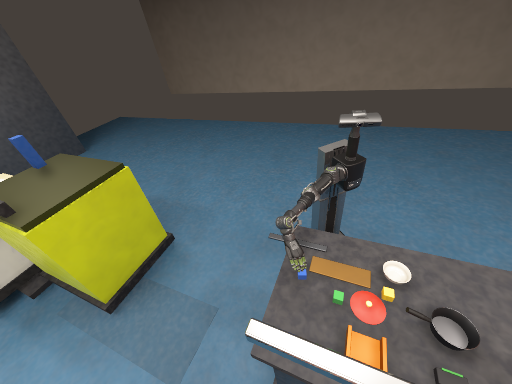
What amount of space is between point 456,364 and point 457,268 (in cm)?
46.5

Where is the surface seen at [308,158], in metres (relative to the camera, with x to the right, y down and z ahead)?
(0.923, -0.589, 3.798)

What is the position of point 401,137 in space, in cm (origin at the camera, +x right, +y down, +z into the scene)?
(268.2, -100.5, 398.2)

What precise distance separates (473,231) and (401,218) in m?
0.648

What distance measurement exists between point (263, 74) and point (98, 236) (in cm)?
712.8

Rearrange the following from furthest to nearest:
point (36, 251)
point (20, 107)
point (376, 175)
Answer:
1. point (20, 107)
2. point (376, 175)
3. point (36, 251)

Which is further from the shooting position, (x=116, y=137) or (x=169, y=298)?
(x=116, y=137)

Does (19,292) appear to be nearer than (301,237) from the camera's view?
No

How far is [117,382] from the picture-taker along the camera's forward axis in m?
1.626

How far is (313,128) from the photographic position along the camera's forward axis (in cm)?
475.1

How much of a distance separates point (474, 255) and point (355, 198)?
4.026 feet

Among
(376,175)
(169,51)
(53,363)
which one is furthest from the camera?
(169,51)

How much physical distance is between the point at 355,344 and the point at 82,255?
1.978m

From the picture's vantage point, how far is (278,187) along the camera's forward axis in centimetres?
325.4

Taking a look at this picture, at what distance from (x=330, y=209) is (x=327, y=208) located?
4.4 centimetres

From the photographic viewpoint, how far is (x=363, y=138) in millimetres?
4126

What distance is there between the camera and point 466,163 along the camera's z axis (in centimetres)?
316.4

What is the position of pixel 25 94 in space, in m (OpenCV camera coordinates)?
(-4.459, -1.886, 4.180)

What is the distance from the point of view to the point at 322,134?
14.659 ft

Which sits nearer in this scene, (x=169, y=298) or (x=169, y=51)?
(x=169, y=298)

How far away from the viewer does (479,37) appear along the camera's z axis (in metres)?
4.937

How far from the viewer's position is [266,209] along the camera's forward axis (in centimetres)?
290.9

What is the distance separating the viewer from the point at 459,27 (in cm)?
496.1
